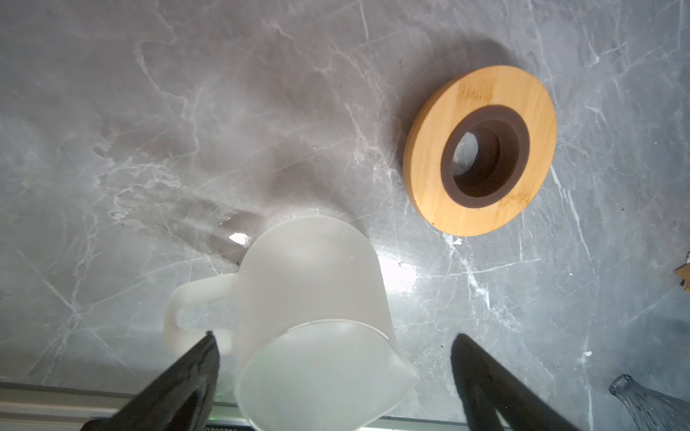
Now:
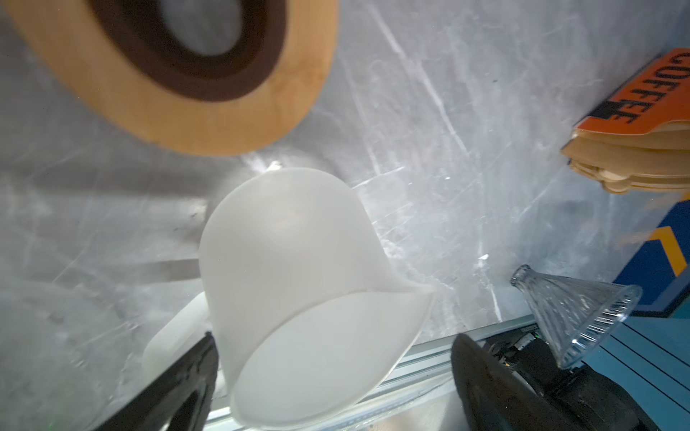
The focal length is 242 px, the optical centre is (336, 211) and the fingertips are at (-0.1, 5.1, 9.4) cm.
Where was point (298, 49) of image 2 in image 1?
[521, 187]
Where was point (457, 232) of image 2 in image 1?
[568, 322]
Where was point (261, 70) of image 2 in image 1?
[498, 195]
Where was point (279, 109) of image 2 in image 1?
[498, 215]
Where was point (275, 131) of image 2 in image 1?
[490, 227]
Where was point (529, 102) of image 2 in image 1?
[649, 228]
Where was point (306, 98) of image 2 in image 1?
[514, 211]
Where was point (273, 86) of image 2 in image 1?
[500, 203]
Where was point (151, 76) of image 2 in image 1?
[449, 192]
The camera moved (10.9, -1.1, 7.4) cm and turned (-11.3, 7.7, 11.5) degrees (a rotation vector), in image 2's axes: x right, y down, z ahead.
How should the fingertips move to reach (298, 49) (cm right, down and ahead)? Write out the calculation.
Same point in image 1: (521, 187)
Lens distortion: small
Corrected for the turn = (521, 187) rotated by (11.3, -7.7, -11.5) degrees = (470, 109)
Disparity in x = 470 - 298 = 172 px
Pixels from centre = 470 - 336 = 134 px
Depth = (focal length * move right - pixels from centre * move ahead) / disparity = (242 * 10.9 - 134 * 7.4) / 172 = (2637.8 - 991.6) / 172 = 1646.2 / 172 = 9.6 cm
Right of the camera ≈ -1.5 cm
Down from the camera ≈ -6.0 cm
From the fingertips = (right, down, depth) - fingertips = (-1.5, -6.0, 9.6) - (-0.1, 5.1, 9.4) = (-1.4, -11.1, 0.2) cm
Between the fingers? no
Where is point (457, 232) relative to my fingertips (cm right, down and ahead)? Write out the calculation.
Same point in image 1: (568, 322)
Lens distortion: small
Corrected for the turn = (568, 322) rotated by (11.3, -7.7, -11.5) degrees = (514, 223)
Disparity in x = 514 - 457 = 57 px
Pixels from centre = 514 - 336 = 178 px
Depth = (focal length * move right - pixels from centre * move ahead) / disparity = (242 * 10.9 - 178 * 7.4) / 57 = (2637.8 - 1317.2) / 57 = 1320.6 / 57 = 23.2 cm
Right of the camera ≈ 11.7 cm
Down from the camera ≈ 1.9 cm
From the fingertips = (right, down, depth) - fingertips = (11.7, 1.9, 23.2) - (-0.1, 5.1, 9.4) = (11.8, -3.2, 13.8) cm
Between the fingers? no
